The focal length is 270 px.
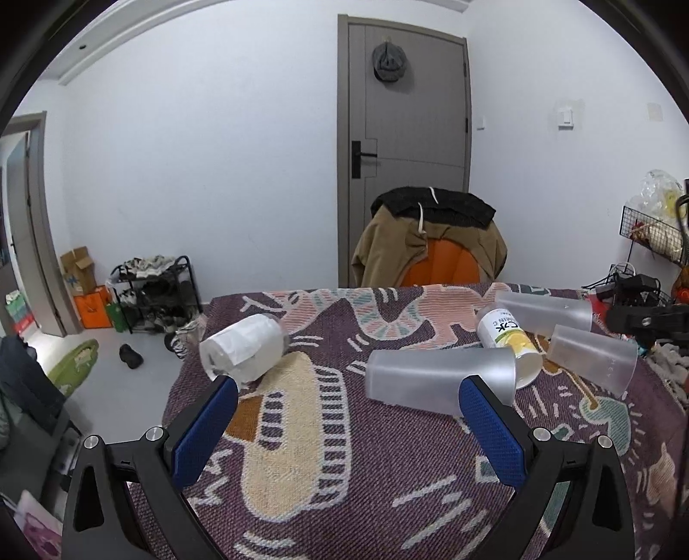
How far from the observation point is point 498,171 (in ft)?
3.997

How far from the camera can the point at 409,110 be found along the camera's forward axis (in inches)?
50.90

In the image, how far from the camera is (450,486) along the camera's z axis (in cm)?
18.2

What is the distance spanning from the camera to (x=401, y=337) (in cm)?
38.7

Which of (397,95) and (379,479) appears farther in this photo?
(397,95)

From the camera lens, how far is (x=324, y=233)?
1.633 m

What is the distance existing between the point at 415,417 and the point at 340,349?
14.6 cm

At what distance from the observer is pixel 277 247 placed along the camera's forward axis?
1.633 m

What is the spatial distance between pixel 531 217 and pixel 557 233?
195 mm

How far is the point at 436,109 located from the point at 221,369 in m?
1.788

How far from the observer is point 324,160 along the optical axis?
141.2cm

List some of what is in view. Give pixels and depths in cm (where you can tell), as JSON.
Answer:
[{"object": "chair", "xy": [431, 241], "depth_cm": 100.4}, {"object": "cloth-covered table", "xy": [327, 474], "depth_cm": 20.1}, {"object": "yellow-and-white vitamin drink bottle", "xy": [510, 340]}]

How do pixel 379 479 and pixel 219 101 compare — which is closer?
pixel 379 479

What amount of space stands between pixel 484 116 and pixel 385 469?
5.930 ft

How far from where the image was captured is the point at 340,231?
5.319 feet

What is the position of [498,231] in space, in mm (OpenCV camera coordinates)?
(605, -269, 912)

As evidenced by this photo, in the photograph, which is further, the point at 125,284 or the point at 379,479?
the point at 125,284

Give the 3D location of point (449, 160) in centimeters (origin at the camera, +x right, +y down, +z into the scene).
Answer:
(67.1, -91.0, 147.5)
